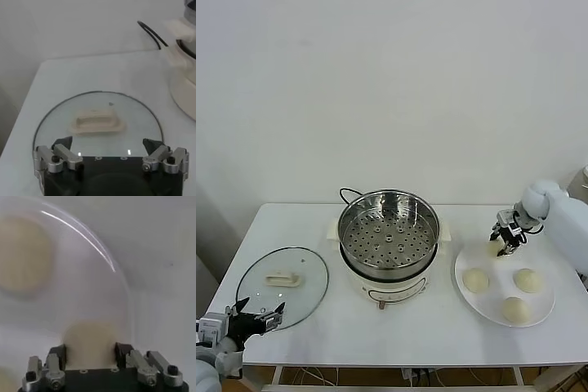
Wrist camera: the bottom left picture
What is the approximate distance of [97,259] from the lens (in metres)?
0.271

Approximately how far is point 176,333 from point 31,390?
23.9 cm

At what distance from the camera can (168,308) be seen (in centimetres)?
31.3

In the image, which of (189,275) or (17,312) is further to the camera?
(189,275)

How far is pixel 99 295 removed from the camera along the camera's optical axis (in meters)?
0.270

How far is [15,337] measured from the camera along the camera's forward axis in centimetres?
25.0

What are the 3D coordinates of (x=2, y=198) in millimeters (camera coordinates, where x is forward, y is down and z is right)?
(244, -111, -111)

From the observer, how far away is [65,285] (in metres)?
0.262

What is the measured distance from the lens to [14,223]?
0.817 feet

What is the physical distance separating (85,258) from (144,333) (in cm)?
12.9

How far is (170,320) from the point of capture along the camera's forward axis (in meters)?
0.313

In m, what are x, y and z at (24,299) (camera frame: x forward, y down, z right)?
(0.253, 0.007, -0.089)

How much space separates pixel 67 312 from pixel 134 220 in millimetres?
153

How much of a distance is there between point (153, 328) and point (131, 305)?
4.8 cm

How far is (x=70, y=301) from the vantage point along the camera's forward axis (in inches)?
10.33

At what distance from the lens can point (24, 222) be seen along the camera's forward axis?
9.91 inches

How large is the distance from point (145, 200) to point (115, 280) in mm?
122

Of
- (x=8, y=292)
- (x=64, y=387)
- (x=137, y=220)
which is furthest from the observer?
(x=137, y=220)

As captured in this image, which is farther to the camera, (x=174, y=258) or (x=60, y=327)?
(x=174, y=258)

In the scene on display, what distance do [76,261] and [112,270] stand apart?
0.047 m

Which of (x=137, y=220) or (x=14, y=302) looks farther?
(x=137, y=220)

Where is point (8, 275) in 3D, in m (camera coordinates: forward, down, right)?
(0.247, -0.022, -0.106)

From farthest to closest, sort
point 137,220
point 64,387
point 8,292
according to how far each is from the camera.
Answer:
1. point 137,220
2. point 8,292
3. point 64,387
